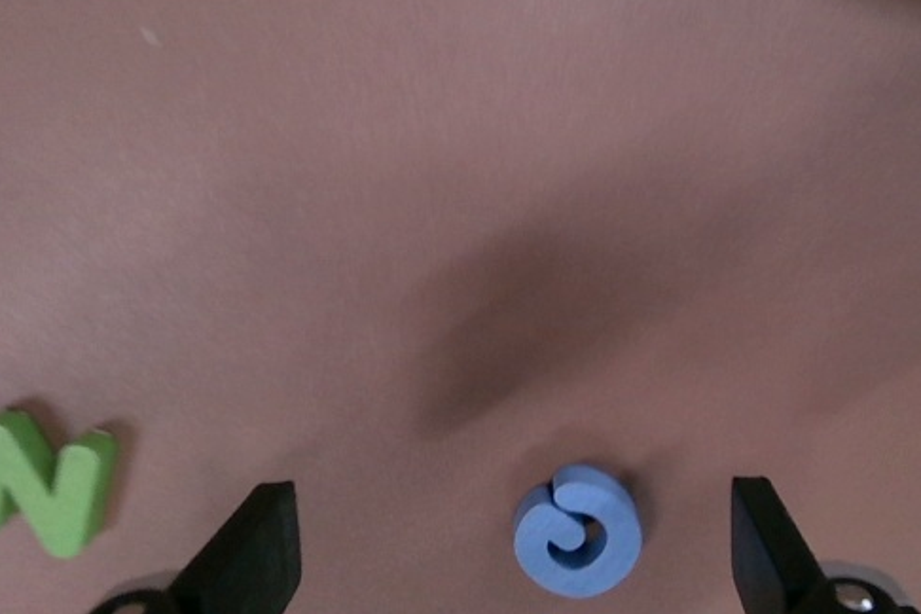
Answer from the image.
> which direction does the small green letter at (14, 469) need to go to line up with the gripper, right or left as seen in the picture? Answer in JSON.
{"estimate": "right"}
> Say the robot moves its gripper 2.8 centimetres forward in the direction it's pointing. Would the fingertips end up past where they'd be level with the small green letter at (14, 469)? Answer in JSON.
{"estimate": true}
